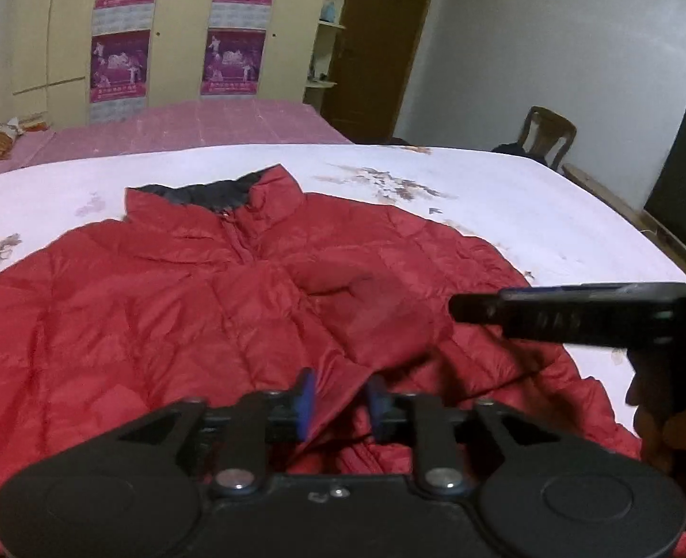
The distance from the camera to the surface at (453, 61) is 8.2 ft.
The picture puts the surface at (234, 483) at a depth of 0.2 ft.
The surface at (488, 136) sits 7.9 ft from the camera.
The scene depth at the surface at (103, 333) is 0.5 ft.
